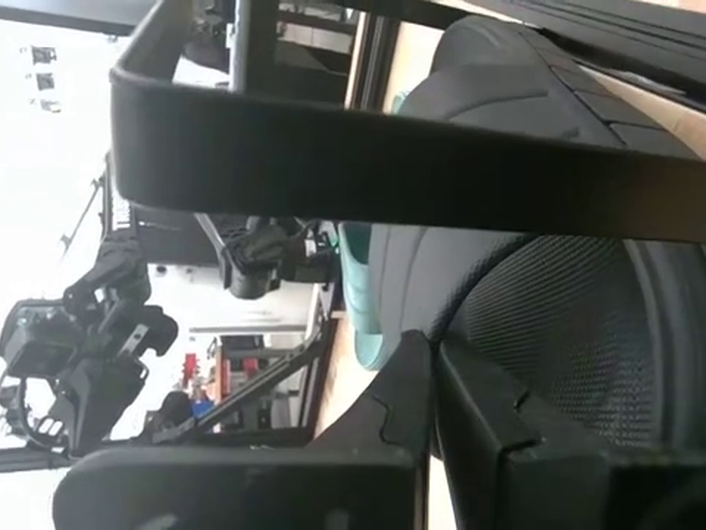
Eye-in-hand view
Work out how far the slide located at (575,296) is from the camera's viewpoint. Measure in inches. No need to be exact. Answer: 5 in or so.
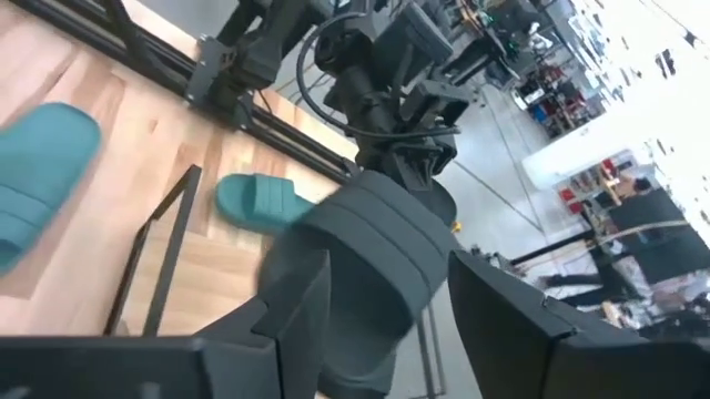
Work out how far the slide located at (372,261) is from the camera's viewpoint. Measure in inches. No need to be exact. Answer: 8 in or so.
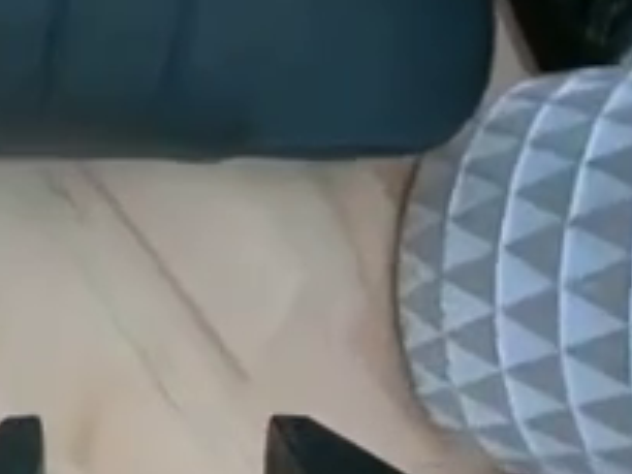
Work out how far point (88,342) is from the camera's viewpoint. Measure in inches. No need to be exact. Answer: 9 in or so.
